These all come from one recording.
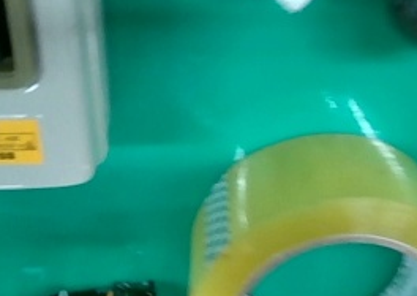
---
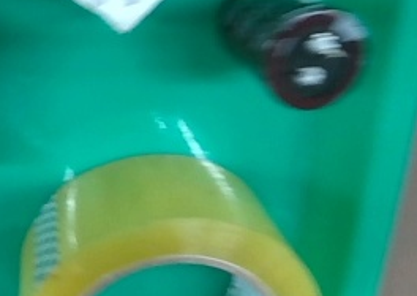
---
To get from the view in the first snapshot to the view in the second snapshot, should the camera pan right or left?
right
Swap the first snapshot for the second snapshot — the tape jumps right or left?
left
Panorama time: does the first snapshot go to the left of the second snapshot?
yes
